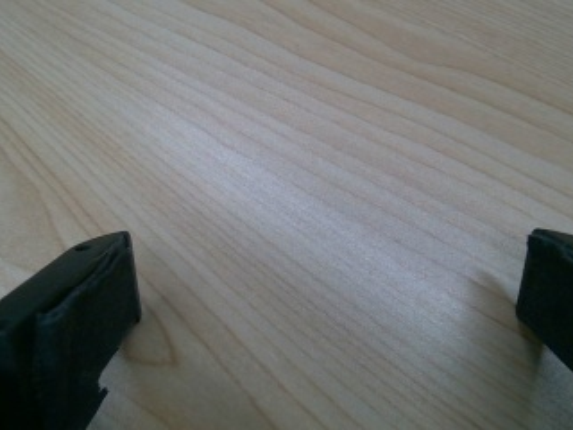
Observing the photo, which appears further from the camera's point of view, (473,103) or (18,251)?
(473,103)

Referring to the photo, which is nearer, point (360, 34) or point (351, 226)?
point (351, 226)

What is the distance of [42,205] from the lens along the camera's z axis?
0.360 ft

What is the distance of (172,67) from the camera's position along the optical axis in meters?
0.134

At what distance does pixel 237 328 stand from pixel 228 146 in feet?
0.179

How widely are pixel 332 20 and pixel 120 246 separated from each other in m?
0.116

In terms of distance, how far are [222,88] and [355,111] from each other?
0.044m

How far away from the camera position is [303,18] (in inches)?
5.71

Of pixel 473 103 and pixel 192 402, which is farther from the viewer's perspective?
pixel 473 103

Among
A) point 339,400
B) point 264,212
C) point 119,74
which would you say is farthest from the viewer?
point 119,74

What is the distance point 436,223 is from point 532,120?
0.169 ft

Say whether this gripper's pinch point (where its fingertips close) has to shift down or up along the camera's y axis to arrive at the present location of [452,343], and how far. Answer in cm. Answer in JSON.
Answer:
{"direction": "down", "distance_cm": 2.4}

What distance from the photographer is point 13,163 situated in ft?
0.381

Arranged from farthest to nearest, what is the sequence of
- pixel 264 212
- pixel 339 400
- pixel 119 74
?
1. pixel 119 74
2. pixel 264 212
3. pixel 339 400

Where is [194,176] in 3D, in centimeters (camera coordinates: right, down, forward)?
(-2.7, -1.1, 11.4)

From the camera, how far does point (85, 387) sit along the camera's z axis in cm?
6.2

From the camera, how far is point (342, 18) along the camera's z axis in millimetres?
145

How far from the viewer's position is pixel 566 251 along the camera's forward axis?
0.070m

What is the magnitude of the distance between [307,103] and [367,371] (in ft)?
0.269

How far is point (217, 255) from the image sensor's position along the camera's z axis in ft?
0.337

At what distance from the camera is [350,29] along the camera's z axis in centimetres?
14.2

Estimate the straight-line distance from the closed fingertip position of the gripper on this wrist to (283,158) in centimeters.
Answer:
2.6

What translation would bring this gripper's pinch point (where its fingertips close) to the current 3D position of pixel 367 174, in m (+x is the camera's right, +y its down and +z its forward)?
(0.014, -0.018, 0.001)

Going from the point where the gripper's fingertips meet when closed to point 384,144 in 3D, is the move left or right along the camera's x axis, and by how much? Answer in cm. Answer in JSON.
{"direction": "right", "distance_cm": 2.0}

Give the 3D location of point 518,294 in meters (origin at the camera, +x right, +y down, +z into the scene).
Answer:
(0.058, 0.020, 0.097)

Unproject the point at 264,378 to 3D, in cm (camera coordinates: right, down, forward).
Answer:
(-0.5, 3.8, 8.9)

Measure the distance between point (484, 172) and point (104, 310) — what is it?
105 millimetres
